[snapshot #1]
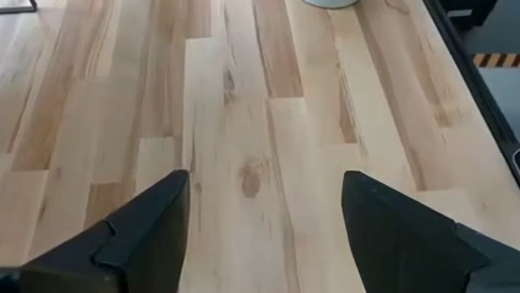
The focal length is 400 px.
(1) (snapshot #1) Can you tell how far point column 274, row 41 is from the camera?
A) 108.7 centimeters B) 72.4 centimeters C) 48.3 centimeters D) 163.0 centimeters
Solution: C
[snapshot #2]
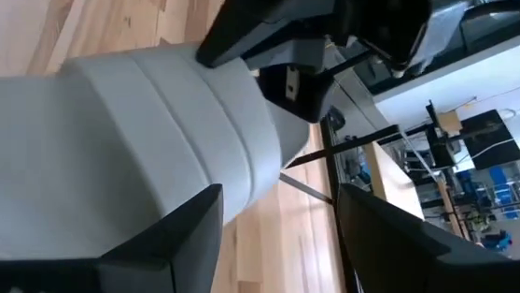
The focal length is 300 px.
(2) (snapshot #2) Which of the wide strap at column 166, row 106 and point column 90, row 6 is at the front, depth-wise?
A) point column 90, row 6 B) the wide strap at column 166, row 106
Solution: B
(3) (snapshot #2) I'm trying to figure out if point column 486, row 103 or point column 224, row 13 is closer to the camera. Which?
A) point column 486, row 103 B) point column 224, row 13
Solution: B
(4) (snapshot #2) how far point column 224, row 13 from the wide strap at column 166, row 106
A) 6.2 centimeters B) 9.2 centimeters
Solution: A
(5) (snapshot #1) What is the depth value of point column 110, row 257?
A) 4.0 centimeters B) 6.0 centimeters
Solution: B
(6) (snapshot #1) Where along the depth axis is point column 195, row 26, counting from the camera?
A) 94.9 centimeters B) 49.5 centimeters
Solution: B
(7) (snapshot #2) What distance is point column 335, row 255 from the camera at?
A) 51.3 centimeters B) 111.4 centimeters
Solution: A
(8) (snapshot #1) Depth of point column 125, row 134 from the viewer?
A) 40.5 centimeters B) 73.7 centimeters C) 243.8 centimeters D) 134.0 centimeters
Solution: A
